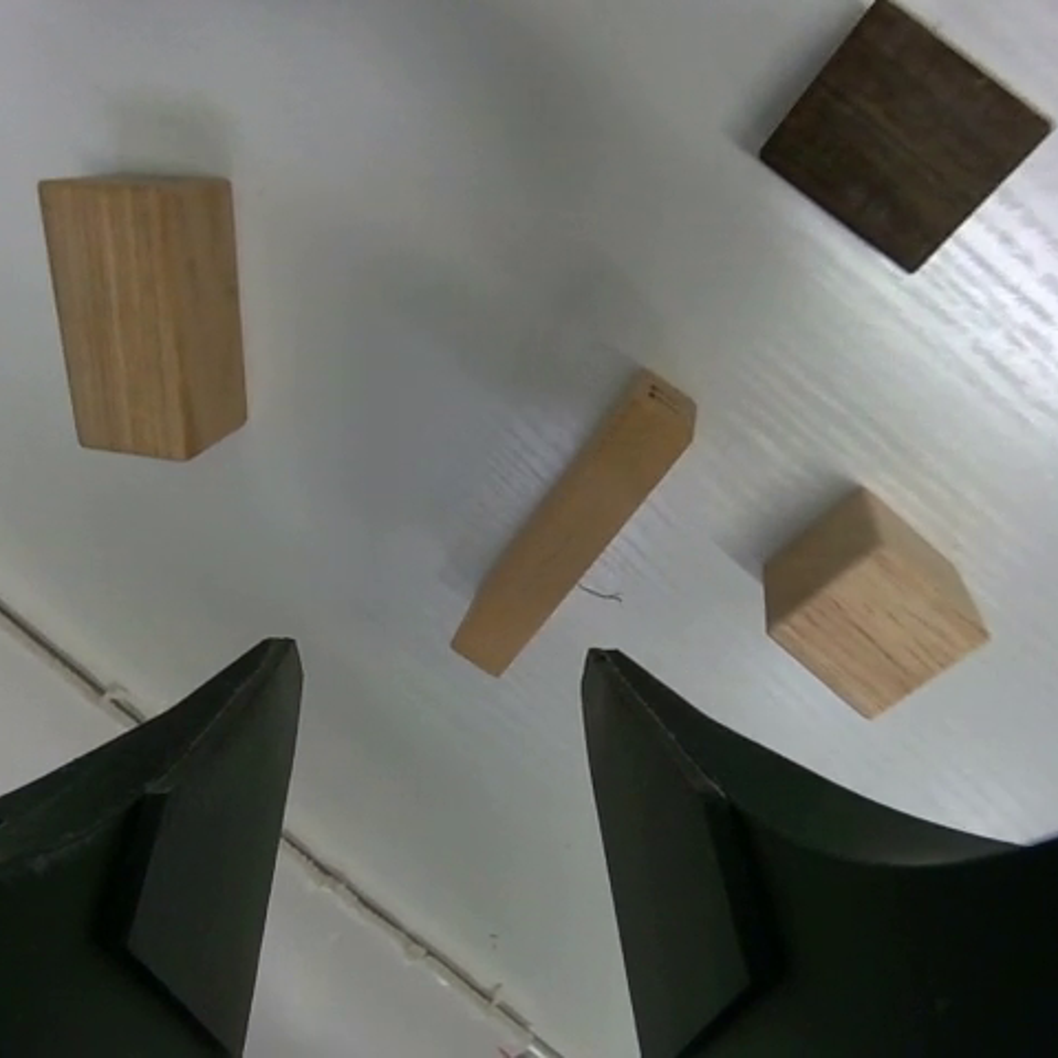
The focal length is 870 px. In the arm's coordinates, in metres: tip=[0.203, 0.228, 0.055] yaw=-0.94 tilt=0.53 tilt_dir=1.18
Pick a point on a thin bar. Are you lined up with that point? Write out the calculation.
Thin bar: pixel (576, 525)
Where the gripper would land: (503, 548)
Gap right in the image ≈ 0.016 m
Gap up in the image ≈ 0.009 m
Image right, in the arm's axes = (cos(yaw), sin(yaw)) = (cos(-0.94), sin(-0.94)) = (0.590, -0.808)
Image up, in the arm's axes = (-sin(yaw), cos(yaw)) = (0.808, 0.590)
Move = gap right × image right + gap up × image up = 0.016 × (0.590, -0.808) + 0.009 × (0.808, 0.590) = (0.017, -0.008) m
New position = tip + move = (0.203, 0.228) + (0.017, -0.008) = (0.220, 0.220) m
Length of the move = √(0.017² + (-0.008)²) = 0.019 m
Lined up (within 0.02 m)? 0.019 < 0.02, so yes
